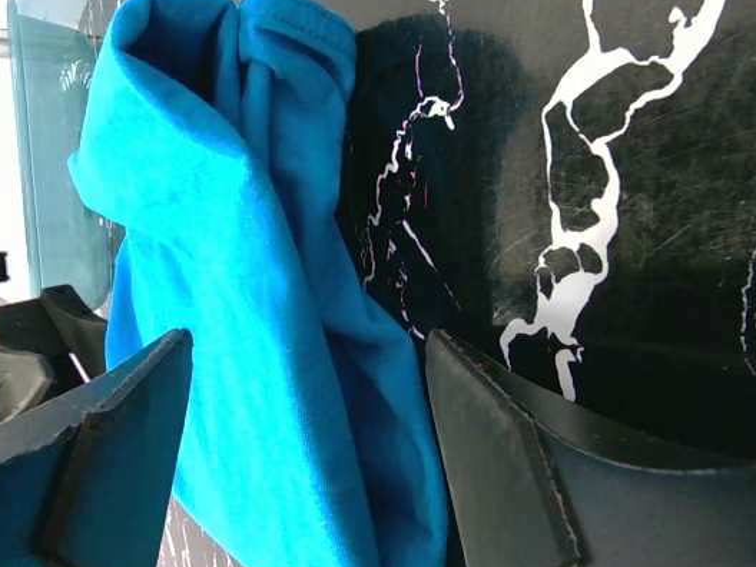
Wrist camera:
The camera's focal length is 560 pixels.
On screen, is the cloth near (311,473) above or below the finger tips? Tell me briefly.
In the camera image, the cloth near (311,473) is below the finger tips.

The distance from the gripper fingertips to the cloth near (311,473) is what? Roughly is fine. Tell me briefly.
The gap is 3 cm.

